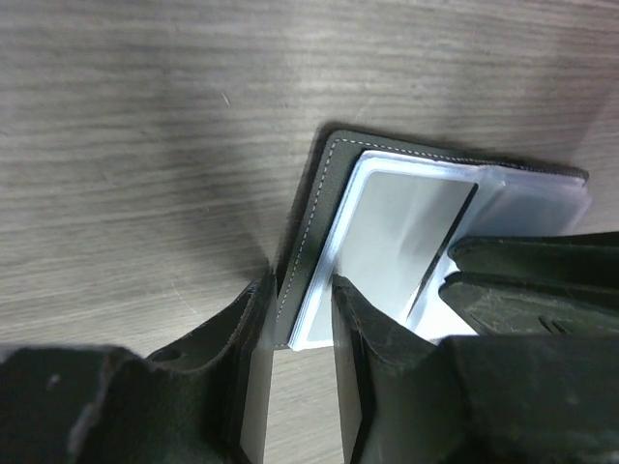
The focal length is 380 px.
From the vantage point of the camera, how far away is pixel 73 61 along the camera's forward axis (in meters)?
0.086

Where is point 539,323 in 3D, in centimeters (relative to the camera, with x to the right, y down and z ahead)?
(8.3, 3.2, 13.6)

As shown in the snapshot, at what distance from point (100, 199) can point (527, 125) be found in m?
0.164

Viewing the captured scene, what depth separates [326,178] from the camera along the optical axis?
0.132m

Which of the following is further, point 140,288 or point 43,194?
point 140,288

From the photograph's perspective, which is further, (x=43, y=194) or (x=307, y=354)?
(x=307, y=354)

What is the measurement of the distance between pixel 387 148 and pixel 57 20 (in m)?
0.098

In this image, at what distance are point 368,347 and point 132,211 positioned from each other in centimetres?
8.0

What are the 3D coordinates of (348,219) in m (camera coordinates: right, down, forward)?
(0.014, -0.005, 0.144)

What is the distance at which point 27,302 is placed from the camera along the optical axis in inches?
4.57

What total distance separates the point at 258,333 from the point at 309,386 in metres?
0.138

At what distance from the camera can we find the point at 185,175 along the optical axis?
0.370 feet

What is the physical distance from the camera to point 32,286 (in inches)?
4.48

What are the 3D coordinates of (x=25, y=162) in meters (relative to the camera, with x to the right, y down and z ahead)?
(-0.071, -0.018, 0.094)

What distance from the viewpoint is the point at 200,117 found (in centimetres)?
10.5

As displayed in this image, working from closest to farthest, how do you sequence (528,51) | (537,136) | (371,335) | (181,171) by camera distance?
1. (371,335)
2. (181,171)
3. (528,51)
4. (537,136)

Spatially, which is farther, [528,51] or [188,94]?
[528,51]

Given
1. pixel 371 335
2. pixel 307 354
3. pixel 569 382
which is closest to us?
pixel 569 382

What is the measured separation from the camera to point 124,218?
0.113 m

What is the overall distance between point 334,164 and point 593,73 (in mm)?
121

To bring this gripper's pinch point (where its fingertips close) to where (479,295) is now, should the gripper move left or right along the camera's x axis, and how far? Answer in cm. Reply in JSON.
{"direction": "right", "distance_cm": 6.7}

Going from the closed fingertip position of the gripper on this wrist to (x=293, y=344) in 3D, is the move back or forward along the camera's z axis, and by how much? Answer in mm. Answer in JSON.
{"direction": "forward", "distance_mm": 28}

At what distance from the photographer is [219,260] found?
13.6cm

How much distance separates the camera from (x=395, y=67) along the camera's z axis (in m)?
0.119

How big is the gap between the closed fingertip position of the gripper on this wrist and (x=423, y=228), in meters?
0.056

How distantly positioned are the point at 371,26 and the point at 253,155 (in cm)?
5.1

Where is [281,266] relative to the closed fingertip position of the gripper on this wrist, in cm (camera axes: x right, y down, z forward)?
(-0.8, -0.6, 0.1)
